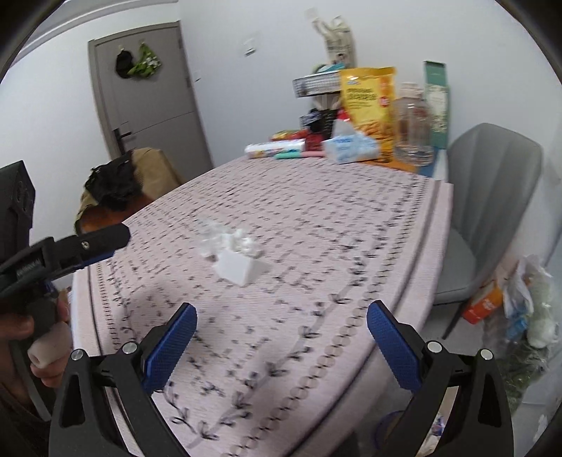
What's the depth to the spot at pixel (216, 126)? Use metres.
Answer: The camera is 1.597 m from the spot at pixel (216, 126).
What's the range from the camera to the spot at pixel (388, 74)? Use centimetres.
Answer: That's 43.7 cm.
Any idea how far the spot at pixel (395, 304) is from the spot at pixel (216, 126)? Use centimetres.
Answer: Close to 187.5 cm.
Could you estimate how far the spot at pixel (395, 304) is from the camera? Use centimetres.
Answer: Approximately 18.8 cm.
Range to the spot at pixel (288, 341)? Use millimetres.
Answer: About 180 mm from the camera.
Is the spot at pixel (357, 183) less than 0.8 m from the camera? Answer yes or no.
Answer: yes
